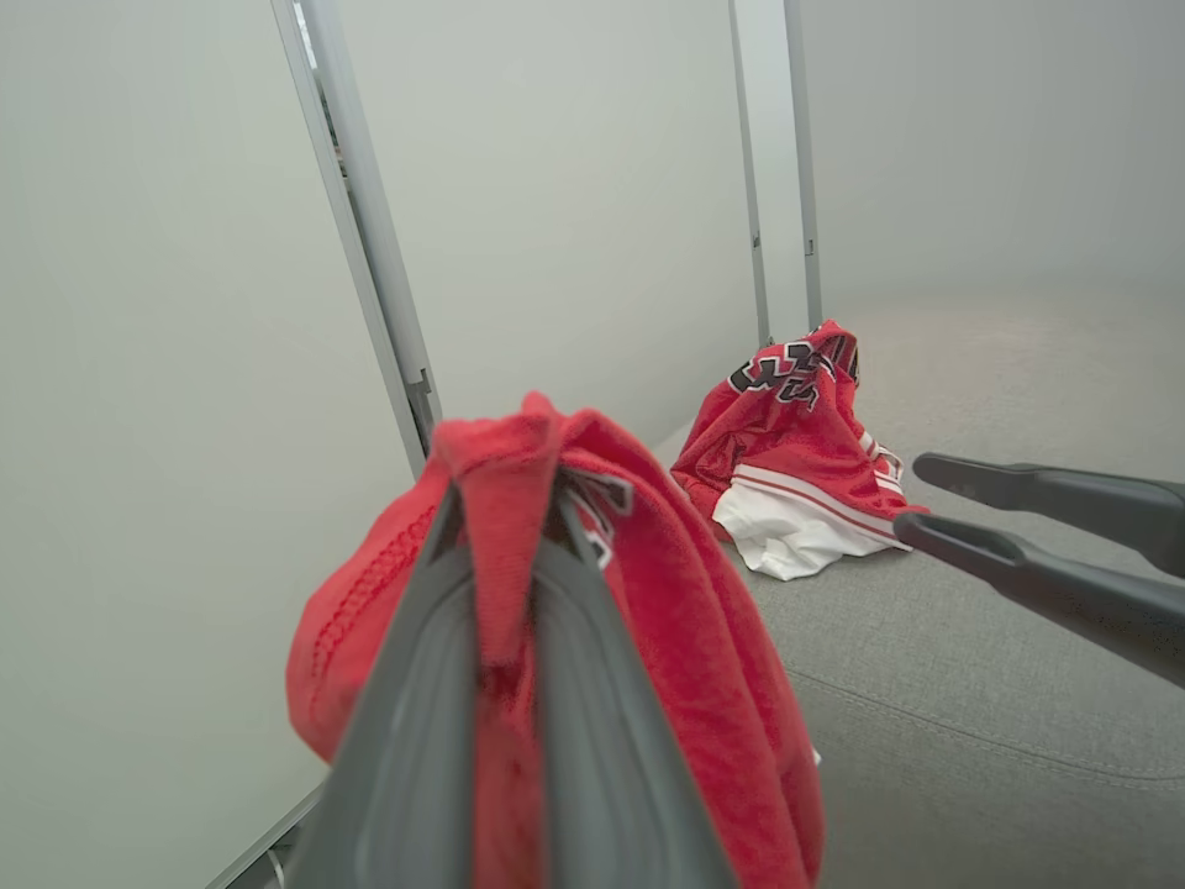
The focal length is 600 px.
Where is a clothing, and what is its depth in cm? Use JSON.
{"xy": [786, 471], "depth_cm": 49.2}
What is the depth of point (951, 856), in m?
0.34
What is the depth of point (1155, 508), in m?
0.17
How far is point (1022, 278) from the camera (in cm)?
105.1
